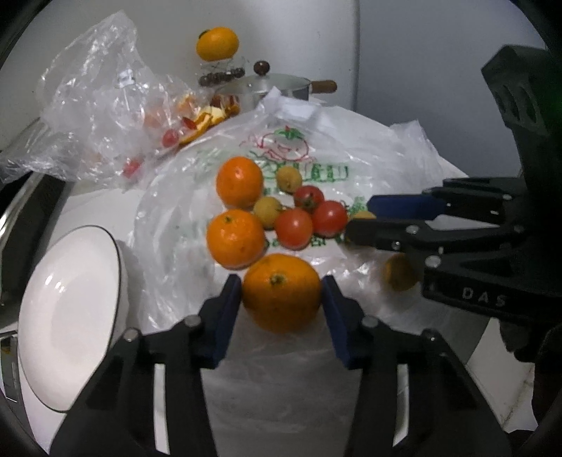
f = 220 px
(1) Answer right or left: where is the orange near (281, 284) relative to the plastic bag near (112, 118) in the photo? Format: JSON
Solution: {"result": "right"}
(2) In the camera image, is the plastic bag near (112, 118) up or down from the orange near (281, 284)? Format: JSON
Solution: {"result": "up"}
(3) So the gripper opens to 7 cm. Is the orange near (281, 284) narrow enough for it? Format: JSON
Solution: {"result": true}
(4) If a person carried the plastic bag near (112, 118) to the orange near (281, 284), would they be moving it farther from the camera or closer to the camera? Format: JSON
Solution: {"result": "closer"}
